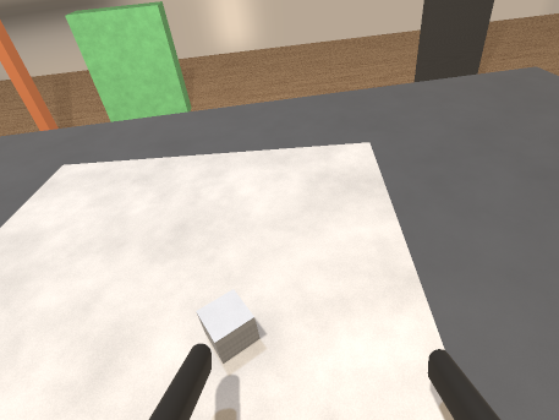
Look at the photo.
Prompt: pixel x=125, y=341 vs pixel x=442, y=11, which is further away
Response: I'd go with pixel x=442, y=11.

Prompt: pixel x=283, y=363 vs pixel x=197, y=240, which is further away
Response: I'd go with pixel x=197, y=240.

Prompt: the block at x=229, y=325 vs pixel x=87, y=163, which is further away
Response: I'd go with pixel x=87, y=163.

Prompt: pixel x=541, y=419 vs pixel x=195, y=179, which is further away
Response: I'd go with pixel x=195, y=179.

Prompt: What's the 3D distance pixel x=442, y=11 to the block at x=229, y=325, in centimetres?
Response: They're about 266.6cm apart.

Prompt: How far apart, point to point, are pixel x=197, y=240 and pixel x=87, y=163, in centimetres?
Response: About 19.8cm.

